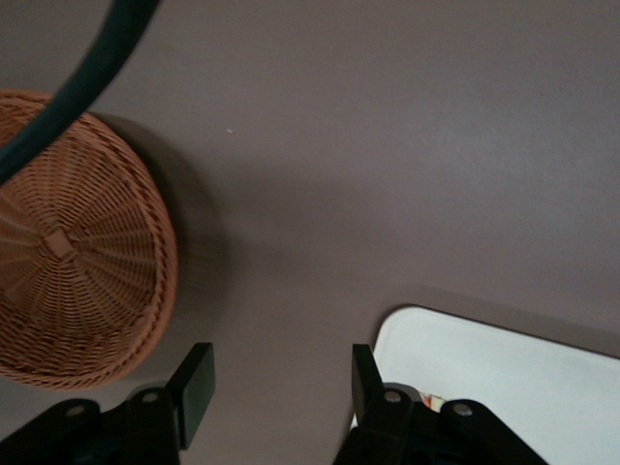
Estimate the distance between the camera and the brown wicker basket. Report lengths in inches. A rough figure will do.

15

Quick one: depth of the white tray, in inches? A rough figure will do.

15

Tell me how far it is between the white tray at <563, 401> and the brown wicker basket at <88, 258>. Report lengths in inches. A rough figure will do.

20

